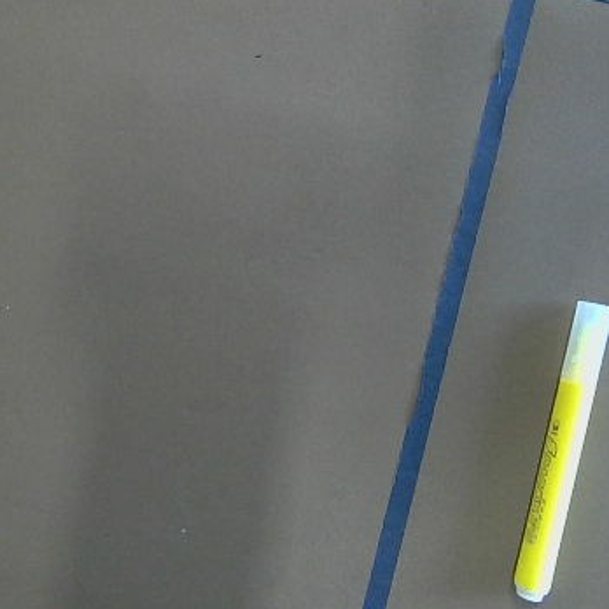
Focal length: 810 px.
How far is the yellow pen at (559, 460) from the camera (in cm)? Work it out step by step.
Actual size ≈ 13.1 cm
Endpoints: (528, 598), (595, 303)
Size in pixels = √((595 − 528)² + (598 − 303)²) = 303 px
Depth = focal length × actual size / size in pixels = 810 × 13.1 / 303 = 35.0 cm
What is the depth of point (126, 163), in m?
0.369
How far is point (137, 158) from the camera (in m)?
0.369
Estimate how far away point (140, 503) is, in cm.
37.2
